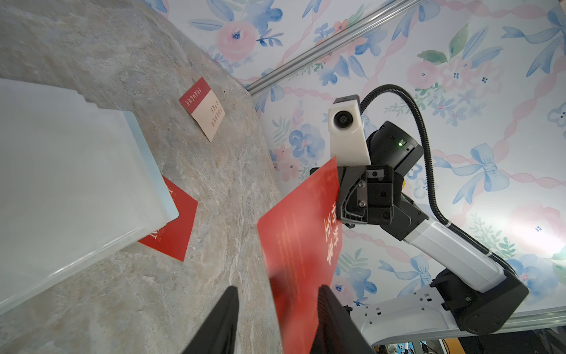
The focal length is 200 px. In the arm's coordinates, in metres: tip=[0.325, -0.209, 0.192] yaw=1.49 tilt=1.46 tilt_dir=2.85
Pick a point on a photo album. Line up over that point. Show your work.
Photo album: at (77, 183)
Going straight down, the gripper lands at: (279, 292)
Error right in the image ≈ -0.068 m
Error up in the image ≈ 0.100 m
Image right, in the arm's axes = (cos(yaw), sin(yaw)) = (cos(1.49), sin(1.49)) = (0.081, 0.997)
Image up, in the arm's axes = (-sin(yaw), cos(yaw)) = (-0.997, 0.081)
Move = error right · image right + error up · image up = -0.068 · (0.081, 0.997) + 0.100 · (-0.997, 0.081) = (-0.105, -0.060) m
Goal = tip + move = (0.325, -0.209) + (-0.105, -0.060) = (0.220, -0.269) m
Distance to move = √((-0.105)² + (-0.060)²) = 0.121 m
Lined up before the move (within 0.02 m)? 0.121 ≥ 0.02, so no
